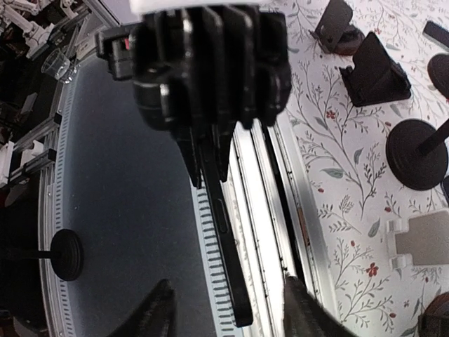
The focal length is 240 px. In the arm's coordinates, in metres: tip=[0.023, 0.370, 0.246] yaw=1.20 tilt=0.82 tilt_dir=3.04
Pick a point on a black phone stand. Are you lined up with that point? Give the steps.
Black phone stand: pixel (377, 80)
Spot straight below the gripper: (228, 289)
Error right in the picture ≈ 0.173 m
Error up in the picture ≈ 0.213 m
Picture right, in the arm's axes = (cos(yaw), sin(yaw)) = (cos(1.20), sin(1.20)) = (0.362, 0.932)
Picture up, in the arm's axes = (-sin(yaw), cos(yaw)) = (-0.932, 0.362)
Move = error right × picture right + error up × picture up = 0.173 × (0.362, 0.932) + 0.213 × (-0.932, 0.362) = (-0.136, 0.238) m
Goal = tip + move = (0.023, 0.370) + (-0.136, 0.238) = (-0.113, 0.608) m
Distance to move = √((-0.136)² + 0.238²) = 0.274 m
Lined up (within 0.02 m)? 0.274 ≥ 0.02, so no
